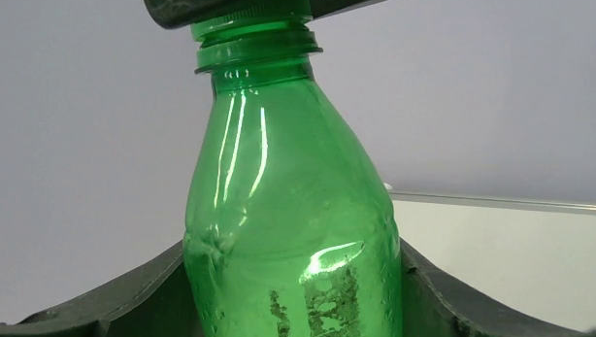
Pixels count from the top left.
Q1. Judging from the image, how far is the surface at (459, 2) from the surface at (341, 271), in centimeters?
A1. 74.1 cm

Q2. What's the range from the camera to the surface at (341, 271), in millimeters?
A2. 90 mm

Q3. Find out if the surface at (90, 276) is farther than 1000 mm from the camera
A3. No

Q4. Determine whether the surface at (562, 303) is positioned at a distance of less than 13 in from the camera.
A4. No

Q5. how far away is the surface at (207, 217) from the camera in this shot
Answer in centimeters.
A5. 9.5 cm

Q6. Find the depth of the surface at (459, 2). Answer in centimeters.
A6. 71.3 cm

